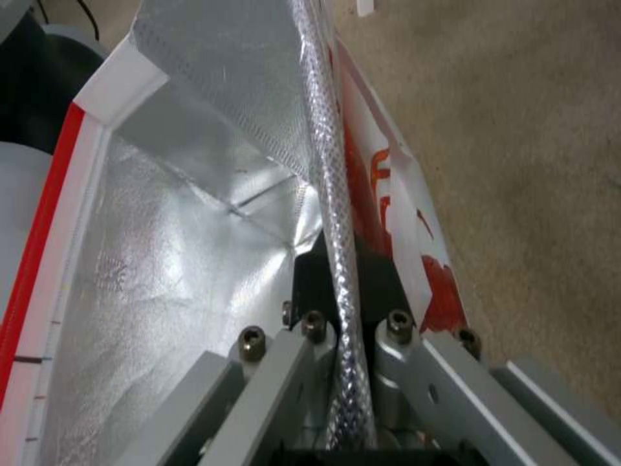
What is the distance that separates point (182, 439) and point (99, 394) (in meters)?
0.19

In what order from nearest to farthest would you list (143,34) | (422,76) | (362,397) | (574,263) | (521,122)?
(362,397), (143,34), (574,263), (521,122), (422,76)

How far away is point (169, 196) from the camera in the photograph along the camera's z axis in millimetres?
262

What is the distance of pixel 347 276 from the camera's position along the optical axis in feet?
0.34

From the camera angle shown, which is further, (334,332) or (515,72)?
(515,72)

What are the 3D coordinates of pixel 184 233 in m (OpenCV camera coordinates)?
(-0.104, -0.002, 0.265)

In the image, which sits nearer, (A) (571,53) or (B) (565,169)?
(B) (565,169)

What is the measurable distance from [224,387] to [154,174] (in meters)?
0.22

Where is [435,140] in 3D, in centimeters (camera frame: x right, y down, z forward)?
(27.2, -15.5, 66.8)

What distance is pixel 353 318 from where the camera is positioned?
0.10 meters

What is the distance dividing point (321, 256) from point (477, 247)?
499mm

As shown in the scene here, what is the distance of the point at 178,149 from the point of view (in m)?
0.25

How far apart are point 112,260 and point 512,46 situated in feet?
2.87

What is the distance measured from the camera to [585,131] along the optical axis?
578mm

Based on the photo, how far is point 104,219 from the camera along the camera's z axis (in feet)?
0.78

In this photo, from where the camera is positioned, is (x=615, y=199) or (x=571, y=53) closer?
(x=615, y=199)

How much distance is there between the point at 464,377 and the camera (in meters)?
0.07

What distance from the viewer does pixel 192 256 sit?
0.26m

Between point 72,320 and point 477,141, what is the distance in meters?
0.69

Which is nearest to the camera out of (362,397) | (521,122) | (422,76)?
(362,397)

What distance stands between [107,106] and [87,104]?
13 millimetres

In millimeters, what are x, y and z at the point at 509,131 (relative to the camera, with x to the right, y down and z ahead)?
(407, -160, 626)

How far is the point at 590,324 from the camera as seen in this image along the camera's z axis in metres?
0.43
